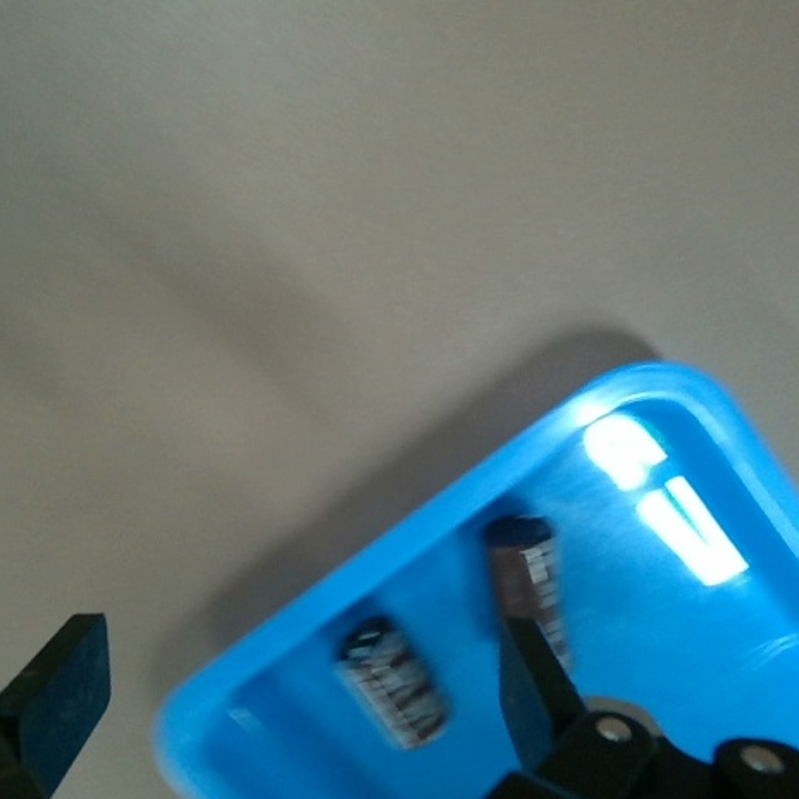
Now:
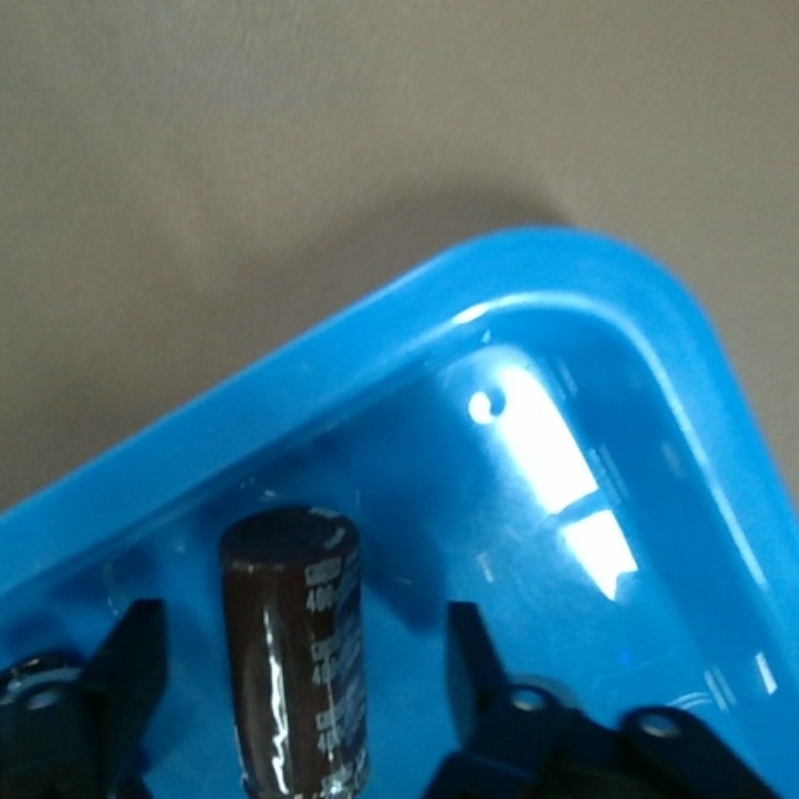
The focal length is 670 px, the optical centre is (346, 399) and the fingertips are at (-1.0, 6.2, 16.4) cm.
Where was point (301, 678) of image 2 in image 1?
[534, 605]
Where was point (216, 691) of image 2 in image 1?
[473, 630]
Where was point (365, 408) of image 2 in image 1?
[544, 459]
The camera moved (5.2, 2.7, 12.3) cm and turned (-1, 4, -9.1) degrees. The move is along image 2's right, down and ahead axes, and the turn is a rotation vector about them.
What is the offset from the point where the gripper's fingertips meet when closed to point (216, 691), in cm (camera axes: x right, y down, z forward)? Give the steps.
Match in image 1: (473, 630)
Lens distortion: small
Without the rotation = (473, 630) rotated by (1, -4, 9.1) degrees = (388, 628)
Parallax in x = 388 − 216 = 172 px
Pixels from centre = 388 − 346 = 42 px
Depth = (focal length × move right − pixels from centre × move ahead) ÷ parallax = (670 × 5.2 − 42 × 12.3) ÷ 172 = (3484 − 516.6) ÷ 172 = 2967.4 ÷ 172 = 17.3 cm
Right of the camera = (x − centre x) × depth ÷ focal length = (216 − 346) × 17.3 ÷ 670 = -3.4 cm
Down from the camera = (y − centre y) × depth ÷ focal length = (691 − 399) × 17.3 ÷ 670 = 7.5 cm
Offset = (right, down, depth) − fingertips = (-3.4, 7.5, 17.3) − (-1.0, 6.2, 16.4) = (-2.4, 1.3, 0.9) cm
Would the fingertips close on that exact spot? maybe
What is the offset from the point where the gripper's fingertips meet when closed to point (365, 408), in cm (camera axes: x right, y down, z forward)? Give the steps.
Match in image 1: (544, 459)
Lens distortion: small
Without the rotation = (544, 459) rotated by (1, -4, 9.1) degrees = (483, 473)
Parallax in x = 483 − 365 = 118 px
Pixels from centre = 483 − 346 = 137 px
Depth = (focal length × move right − pixels from centre × move ahead) ÷ parallax = (670 × 5.2 − 137 × 12.3) ÷ 118 = (3484 − 1685.1) ÷ 118 = 1798.9 ÷ 118 = 15.2 cm
Right of the camera = (x − centre x) × depth ÷ focal length = (365 − 346) × 15.2 ÷ 670 = 0.4 cm
Down from the camera = (y − centre y) × depth ÷ focal length = (408 − 399) × 15.2 ÷ 670 = 0.2 cm
Offset = (right, down, depth) − fingertips = (0.4, 0.2, 15.2) − (-1.0, 6.2, 16.4) = (1.4, -6.0, -1.2) cm
Would the fingertips close on that exact spot? no
